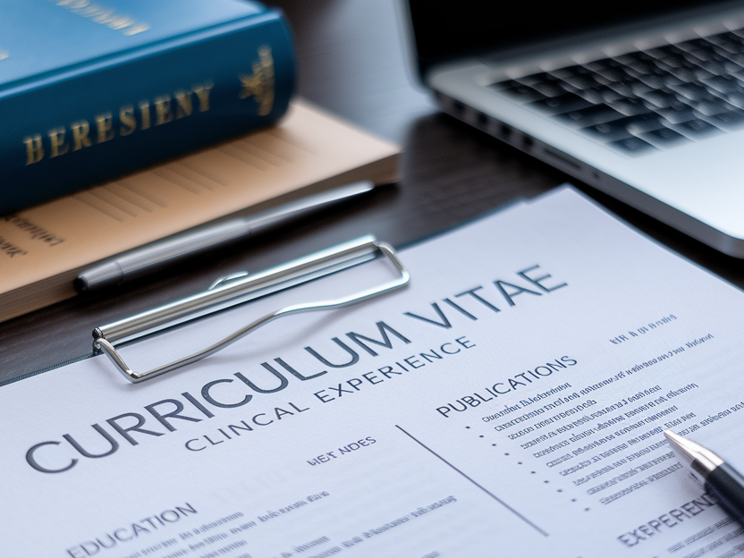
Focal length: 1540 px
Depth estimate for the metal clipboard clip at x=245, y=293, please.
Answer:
Roughly 20.8 inches.
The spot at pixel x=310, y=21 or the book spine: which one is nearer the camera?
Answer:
The book spine.
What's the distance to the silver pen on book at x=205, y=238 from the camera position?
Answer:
Roughly 22.2 inches.
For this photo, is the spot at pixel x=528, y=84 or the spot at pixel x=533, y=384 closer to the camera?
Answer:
The spot at pixel x=533, y=384.
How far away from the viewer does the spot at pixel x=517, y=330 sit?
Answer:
Roughly 20.3 inches.
